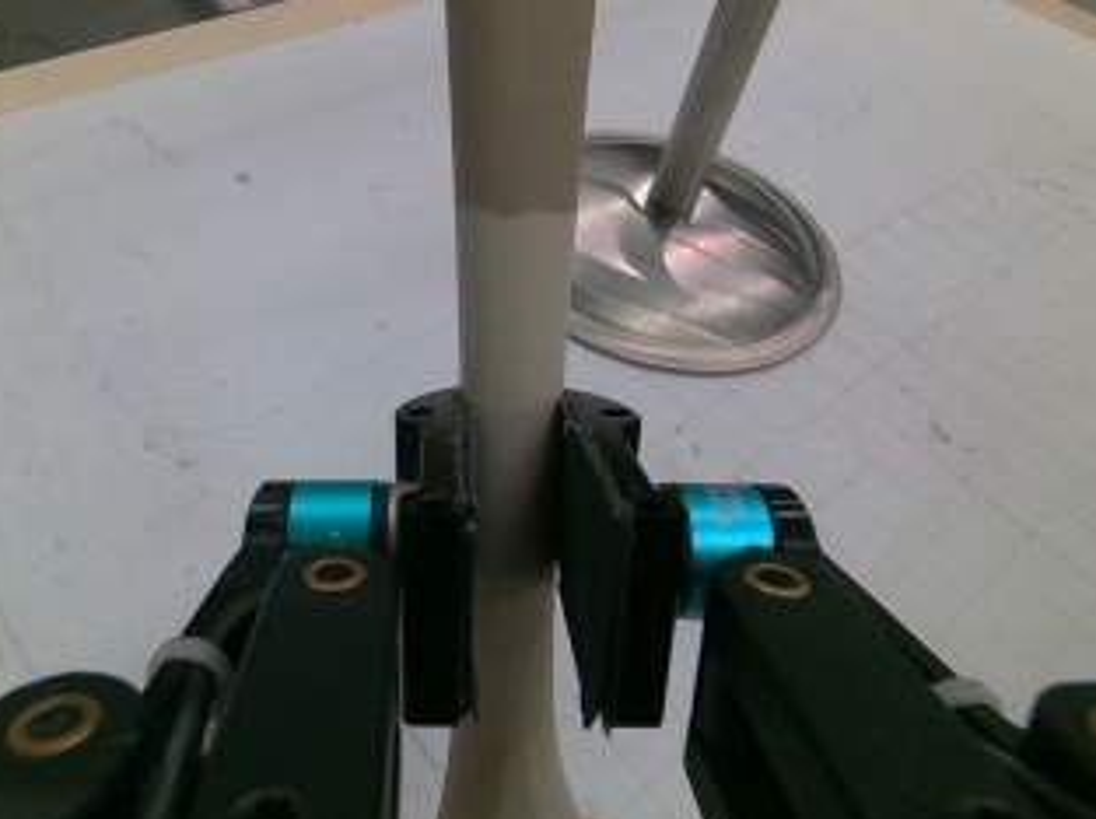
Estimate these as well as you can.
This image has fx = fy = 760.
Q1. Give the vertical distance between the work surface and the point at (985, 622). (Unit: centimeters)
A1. 0.0

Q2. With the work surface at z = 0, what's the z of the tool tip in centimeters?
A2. 10.4

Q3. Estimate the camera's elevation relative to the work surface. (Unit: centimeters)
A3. 19.8

